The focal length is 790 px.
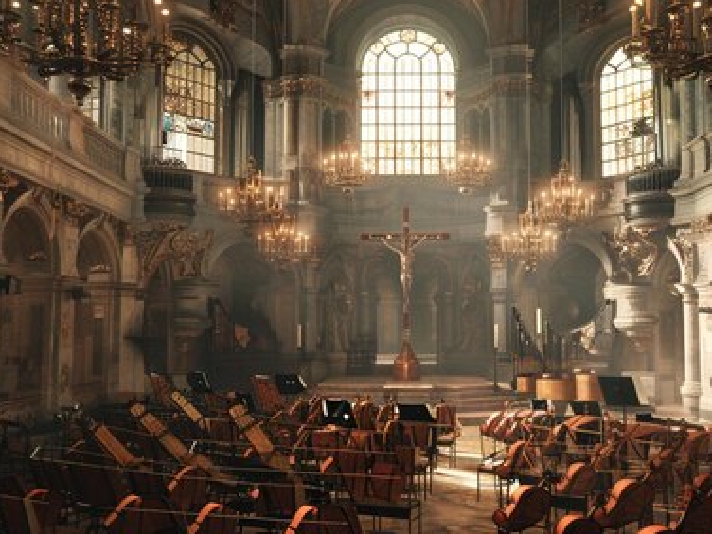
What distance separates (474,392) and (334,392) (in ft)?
12.2

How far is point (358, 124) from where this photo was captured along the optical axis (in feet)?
86.8

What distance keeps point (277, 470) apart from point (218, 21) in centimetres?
1894

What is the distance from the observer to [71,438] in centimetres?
1094

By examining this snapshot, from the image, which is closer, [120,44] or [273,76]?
[120,44]

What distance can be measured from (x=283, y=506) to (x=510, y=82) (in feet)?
63.9

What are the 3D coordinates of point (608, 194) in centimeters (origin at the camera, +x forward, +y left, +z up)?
(2274, -739, 213)

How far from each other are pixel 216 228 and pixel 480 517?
15160 millimetres

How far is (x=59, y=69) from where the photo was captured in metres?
9.25

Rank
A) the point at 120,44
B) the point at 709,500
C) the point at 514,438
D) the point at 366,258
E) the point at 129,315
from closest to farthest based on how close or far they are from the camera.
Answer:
the point at 709,500, the point at 120,44, the point at 514,438, the point at 129,315, the point at 366,258

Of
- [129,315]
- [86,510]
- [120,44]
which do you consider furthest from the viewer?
[129,315]

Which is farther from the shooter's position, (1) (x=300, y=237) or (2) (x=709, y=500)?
(1) (x=300, y=237)

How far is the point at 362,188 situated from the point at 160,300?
7257mm

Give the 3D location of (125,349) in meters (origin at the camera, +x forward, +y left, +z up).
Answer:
(18.88, 5.35, -1.92)

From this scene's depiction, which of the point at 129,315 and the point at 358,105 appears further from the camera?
the point at 358,105

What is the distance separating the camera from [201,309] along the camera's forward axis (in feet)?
73.0

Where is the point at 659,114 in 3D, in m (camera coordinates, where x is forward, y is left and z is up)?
(21.15, -8.30, 4.16)

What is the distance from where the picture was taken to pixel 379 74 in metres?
26.6

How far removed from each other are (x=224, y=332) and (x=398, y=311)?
5927 mm

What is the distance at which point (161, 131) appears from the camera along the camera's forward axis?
2271cm

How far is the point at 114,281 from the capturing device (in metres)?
19.2

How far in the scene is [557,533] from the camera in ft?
19.2

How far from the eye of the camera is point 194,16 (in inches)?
939
